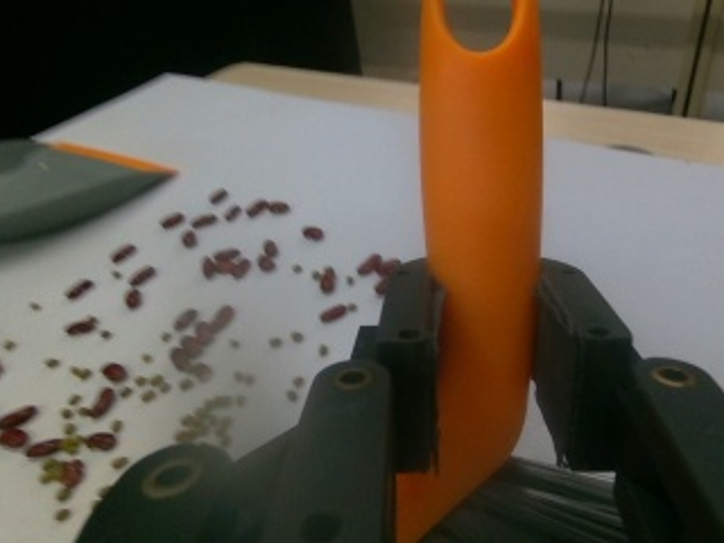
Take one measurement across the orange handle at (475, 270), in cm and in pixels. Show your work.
Physical size ≈ 1.9 cm
Opposite edges: (431, 268), (537, 274)
Size in pixels = √((537 − 431)² + (274 − 268)²) = 106 px
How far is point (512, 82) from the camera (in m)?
0.078
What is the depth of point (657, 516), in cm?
6.3
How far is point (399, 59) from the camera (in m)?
1.656
